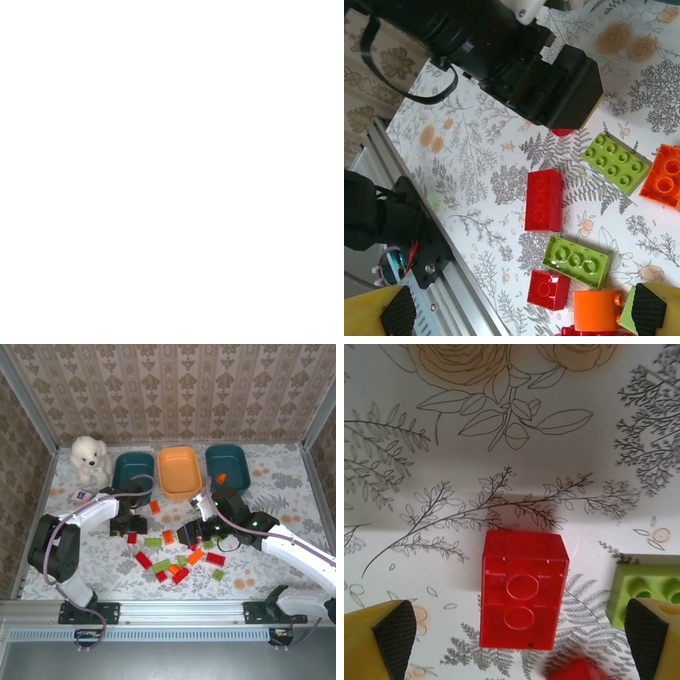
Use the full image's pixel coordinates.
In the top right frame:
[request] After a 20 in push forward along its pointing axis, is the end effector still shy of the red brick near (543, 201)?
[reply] no
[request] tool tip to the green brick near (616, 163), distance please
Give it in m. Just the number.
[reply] 0.219
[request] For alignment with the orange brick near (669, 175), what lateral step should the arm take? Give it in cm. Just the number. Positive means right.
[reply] 12.1
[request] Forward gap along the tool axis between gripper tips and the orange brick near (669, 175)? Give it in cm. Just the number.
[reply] 15.4
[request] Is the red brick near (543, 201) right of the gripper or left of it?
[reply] right
